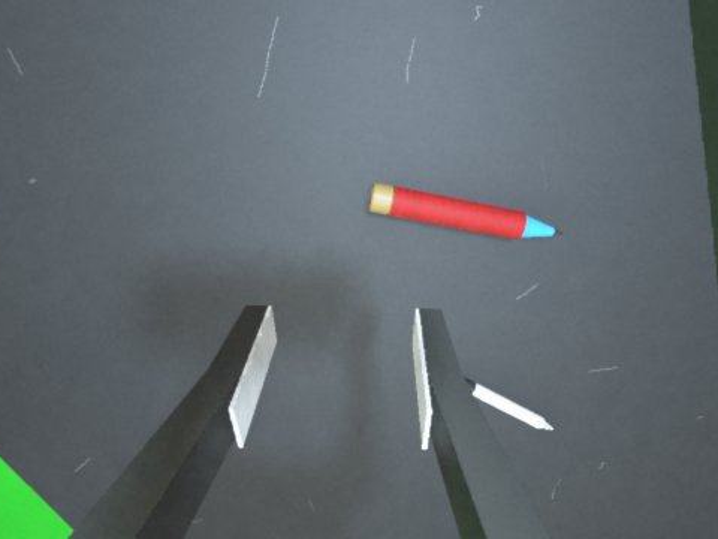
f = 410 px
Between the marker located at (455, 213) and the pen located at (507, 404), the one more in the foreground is the marker.
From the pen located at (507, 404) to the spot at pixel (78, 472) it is 31.4 cm.
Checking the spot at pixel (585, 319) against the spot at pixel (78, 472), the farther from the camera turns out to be the spot at pixel (78, 472).
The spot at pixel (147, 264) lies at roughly 25.2 cm from the camera.
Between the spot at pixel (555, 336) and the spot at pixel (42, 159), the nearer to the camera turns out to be the spot at pixel (42, 159).
